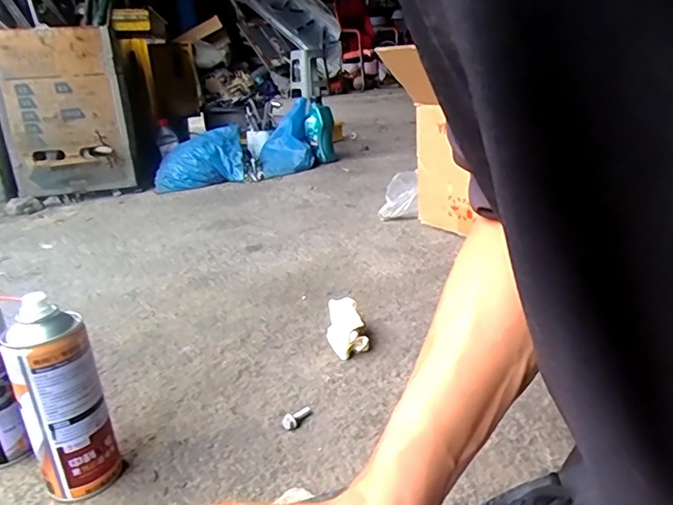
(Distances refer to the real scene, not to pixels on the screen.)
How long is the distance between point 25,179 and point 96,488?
1.36 metres

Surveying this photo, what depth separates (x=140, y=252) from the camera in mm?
1104

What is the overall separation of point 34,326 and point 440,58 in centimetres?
42.0

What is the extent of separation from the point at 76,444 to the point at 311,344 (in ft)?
1.02

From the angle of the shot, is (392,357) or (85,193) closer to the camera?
(392,357)

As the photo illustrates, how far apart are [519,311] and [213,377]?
0.45 m

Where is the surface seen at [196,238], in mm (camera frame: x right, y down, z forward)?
(-320, -33, 1189)

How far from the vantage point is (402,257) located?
0.96 m

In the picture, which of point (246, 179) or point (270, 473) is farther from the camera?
point (246, 179)

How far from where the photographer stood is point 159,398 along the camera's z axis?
61.1 cm

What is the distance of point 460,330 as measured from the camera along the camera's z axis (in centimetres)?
29.9

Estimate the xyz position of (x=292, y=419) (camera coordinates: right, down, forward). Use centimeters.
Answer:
(-4.5, 17.2, 53.5)

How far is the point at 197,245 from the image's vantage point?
113.0cm

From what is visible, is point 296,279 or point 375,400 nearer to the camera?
point 375,400

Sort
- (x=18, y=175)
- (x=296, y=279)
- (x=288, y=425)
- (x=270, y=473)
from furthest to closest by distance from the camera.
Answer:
(x=18, y=175)
(x=296, y=279)
(x=288, y=425)
(x=270, y=473)

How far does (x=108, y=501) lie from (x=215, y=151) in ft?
4.32

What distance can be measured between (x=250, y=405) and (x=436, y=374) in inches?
13.73

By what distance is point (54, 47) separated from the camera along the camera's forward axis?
1.43 metres

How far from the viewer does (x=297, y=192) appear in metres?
1.47

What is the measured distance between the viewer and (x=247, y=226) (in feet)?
4.05

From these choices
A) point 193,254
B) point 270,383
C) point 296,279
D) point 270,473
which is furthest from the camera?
point 193,254

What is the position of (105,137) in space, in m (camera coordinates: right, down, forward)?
(-0.676, -0.335, 1.521)

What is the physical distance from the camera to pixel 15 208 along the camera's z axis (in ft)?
5.05
